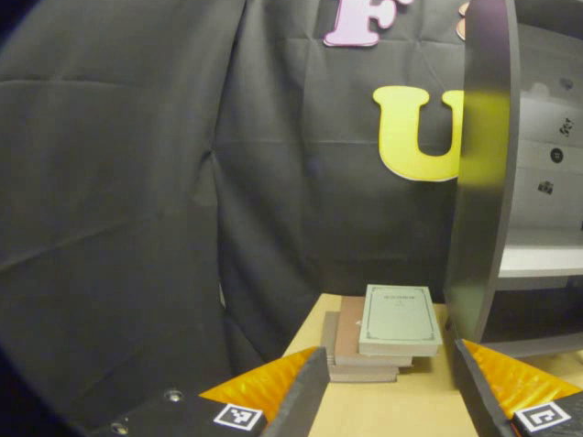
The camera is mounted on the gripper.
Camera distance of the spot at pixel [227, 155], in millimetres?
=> 1071 mm
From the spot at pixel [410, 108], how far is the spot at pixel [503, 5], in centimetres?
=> 56.0 cm
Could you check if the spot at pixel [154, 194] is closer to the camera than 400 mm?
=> no
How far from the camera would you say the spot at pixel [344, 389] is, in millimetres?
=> 561 mm
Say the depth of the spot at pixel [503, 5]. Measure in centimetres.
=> 26.5 cm
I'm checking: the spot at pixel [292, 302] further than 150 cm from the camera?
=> no
